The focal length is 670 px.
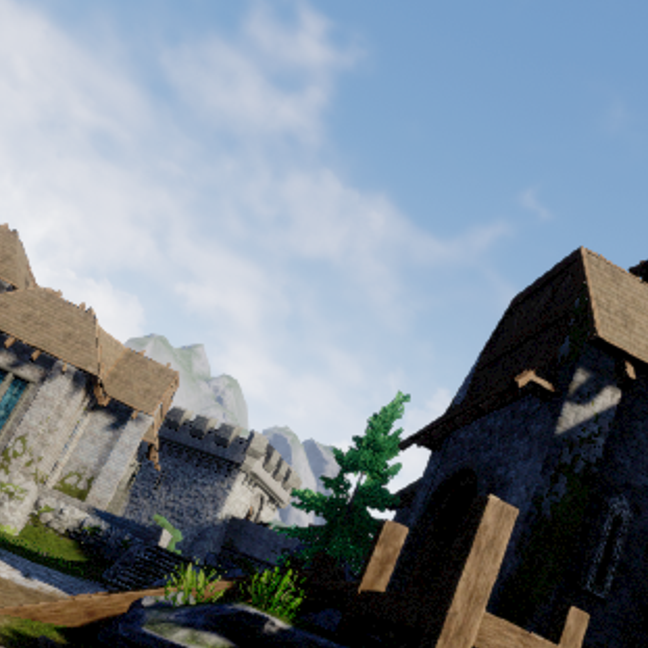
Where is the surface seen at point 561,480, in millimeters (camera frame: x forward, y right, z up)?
(11242, 4138, -2770)

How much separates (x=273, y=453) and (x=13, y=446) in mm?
28663

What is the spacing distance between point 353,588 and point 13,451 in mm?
24603

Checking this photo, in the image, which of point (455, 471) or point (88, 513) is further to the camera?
point (88, 513)

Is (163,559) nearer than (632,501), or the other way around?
(632,501)

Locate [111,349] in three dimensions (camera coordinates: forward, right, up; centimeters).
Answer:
(3532, -1109, -160)

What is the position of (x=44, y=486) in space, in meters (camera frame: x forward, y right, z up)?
(30.00, -12.88, -7.65)

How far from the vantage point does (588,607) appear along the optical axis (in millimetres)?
10733

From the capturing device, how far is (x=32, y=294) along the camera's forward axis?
108ft

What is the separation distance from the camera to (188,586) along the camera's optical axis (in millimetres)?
8792

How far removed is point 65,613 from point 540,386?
901 cm

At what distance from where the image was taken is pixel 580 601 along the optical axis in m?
10.7

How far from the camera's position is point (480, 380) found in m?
17.2

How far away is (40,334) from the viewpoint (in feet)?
102

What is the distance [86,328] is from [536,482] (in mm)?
26340

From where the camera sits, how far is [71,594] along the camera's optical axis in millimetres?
13447

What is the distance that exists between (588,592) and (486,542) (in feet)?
20.6

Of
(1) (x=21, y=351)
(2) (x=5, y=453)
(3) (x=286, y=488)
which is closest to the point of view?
(2) (x=5, y=453)

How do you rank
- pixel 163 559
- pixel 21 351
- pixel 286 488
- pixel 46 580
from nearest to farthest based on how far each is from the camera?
pixel 46 580, pixel 163 559, pixel 21 351, pixel 286 488

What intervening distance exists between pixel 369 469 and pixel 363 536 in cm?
262

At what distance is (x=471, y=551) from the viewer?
586 centimetres

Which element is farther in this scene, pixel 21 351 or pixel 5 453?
pixel 21 351

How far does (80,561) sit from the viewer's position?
1008 inches
